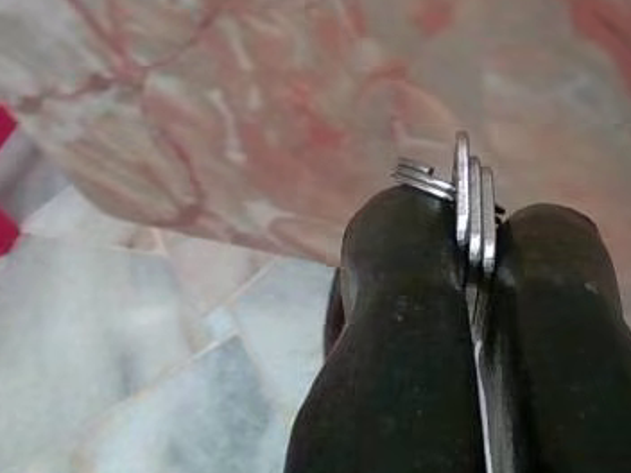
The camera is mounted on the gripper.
> Which one is more in the foreground, the keys @ [461, 194] or pixel [140, 154]?
the keys @ [461, 194]
> Give me the range from the camera to pixel [348, 95]. (Unit: cm)
38.7 cm
> For this photo, is pixel [0, 380] or pixel [563, 146] closer to the camera?
pixel [563, 146]
> How far away from the viewer does pixel [441, 65] sit? (Unit: cm)
33.9 cm
> how far apart pixel [61, 120] and the keys @ [461, 194]
(Unit: cm)
49.0 cm
